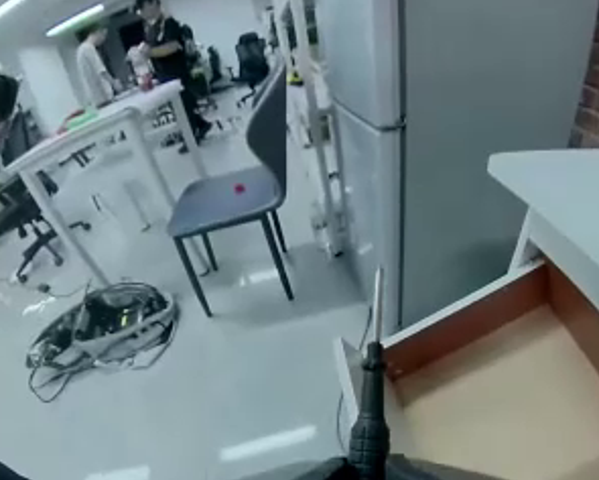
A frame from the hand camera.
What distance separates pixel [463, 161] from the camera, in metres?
0.629 m.
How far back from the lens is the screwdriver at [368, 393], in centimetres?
About 10.6 cm.
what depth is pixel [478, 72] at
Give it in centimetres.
About 52.0 cm from the camera.
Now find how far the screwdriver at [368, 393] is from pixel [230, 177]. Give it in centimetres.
Best guess: 117.8 cm.
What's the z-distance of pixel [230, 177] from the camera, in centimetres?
120.9 cm or so.
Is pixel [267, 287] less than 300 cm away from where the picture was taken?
Yes.
